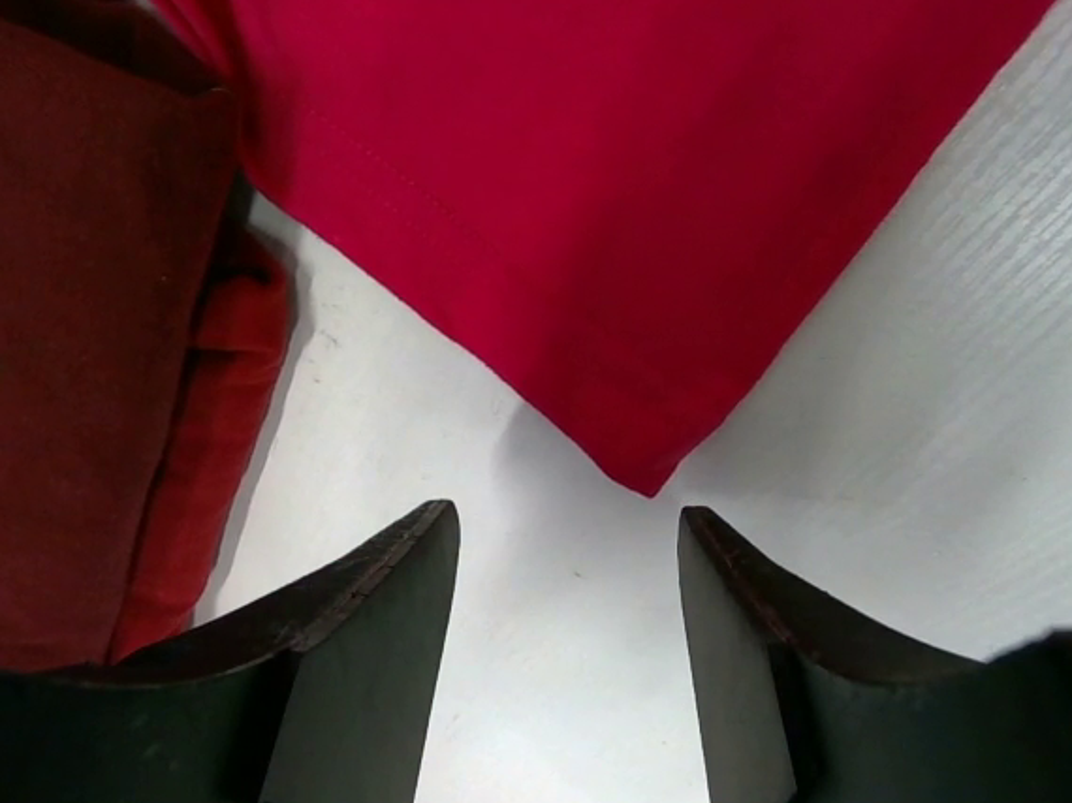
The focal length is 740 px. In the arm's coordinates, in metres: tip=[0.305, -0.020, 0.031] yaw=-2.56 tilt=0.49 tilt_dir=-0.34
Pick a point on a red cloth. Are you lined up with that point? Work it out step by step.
Red cloth: pixel (615, 175)
Where the gripper would land: (595, 474)
Error right in the picture ≈ 0.006 m
Error up in the picture ≈ 0.065 m
Picture right, in the arm's axes = (cos(yaw), sin(yaw)) = (cos(-2.56), sin(-2.56)) = (-0.836, -0.549)
Picture up, in the arm's axes = (-sin(yaw), cos(yaw)) = (0.549, -0.836)
Move = error right * picture right + error up * picture up = 0.006 * (-0.836, -0.549) + 0.065 * (0.549, -0.836) = (0.031, -0.058) m
Goal = tip + move = (0.305, -0.020) + (0.031, -0.058) = (0.336, -0.078) m
Length of the move = sqrt(0.031^2 + (-0.058)^2) = 0.066 m
Lined up (within 0.02 m)? 0.066 >= 0.02, so no
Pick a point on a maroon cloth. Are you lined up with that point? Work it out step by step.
Maroon cloth: pixel (119, 128)
Where the gripper would land: (595, 474)
Error right in the picture ≈ -0.069 m
Error up in the picture ≈ 0.074 m
Picture right, in the arm's axes = (cos(yaw), sin(yaw)) = (cos(-2.56), sin(-2.56)) = (-0.836, -0.549)
Picture up, in the arm's axes = (-sin(yaw), cos(yaw)) = (0.549, -0.836)
Move = error right * picture right + error up * picture up = -0.069 * (-0.836, -0.549) + 0.074 * (0.549, -0.836) = (0.098, -0.024) m
Goal = tip + move = (0.305, -0.020) + (0.098, -0.024) = (0.403, -0.044) m
Length of the move = sqrt(0.098^2 + (-0.024)^2) = 0.101 m
Lined up (within 0.02 m)? 0.101 >= 0.02, so no
